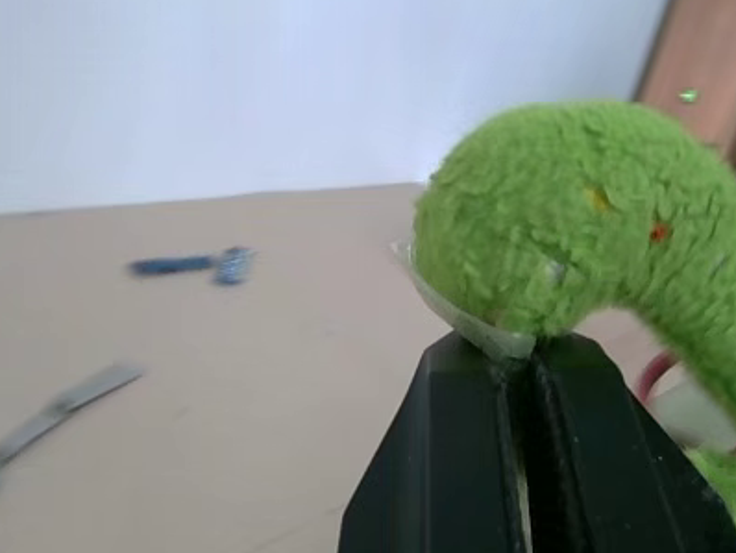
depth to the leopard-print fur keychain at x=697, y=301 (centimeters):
not in view
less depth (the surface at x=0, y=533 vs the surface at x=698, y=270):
surface at x=698, y=270
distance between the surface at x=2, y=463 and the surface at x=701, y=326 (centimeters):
31.8
